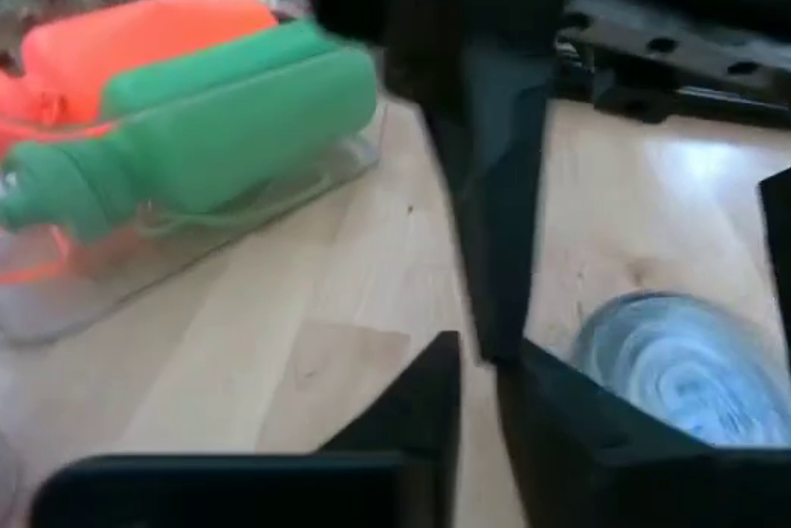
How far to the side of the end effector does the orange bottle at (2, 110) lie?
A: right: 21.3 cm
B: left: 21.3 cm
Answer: B: left: 21.3 cm
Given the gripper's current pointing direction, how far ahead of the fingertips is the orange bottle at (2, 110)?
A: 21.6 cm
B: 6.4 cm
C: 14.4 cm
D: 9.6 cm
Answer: C: 14.4 cm
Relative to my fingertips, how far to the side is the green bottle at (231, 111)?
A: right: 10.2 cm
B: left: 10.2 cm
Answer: B: left: 10.2 cm
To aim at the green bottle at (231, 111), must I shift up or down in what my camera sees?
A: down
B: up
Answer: B: up
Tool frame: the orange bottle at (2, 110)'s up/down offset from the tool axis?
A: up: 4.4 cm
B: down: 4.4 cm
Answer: A: up: 4.4 cm
